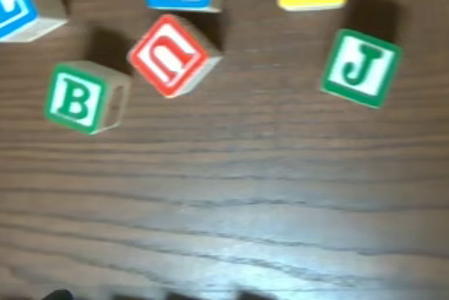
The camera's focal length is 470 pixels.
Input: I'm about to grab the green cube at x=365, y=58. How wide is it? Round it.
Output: Around 3 cm.
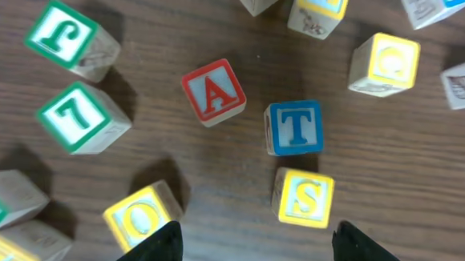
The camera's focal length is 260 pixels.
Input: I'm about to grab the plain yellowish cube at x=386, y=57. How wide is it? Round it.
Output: Around 4 cm.
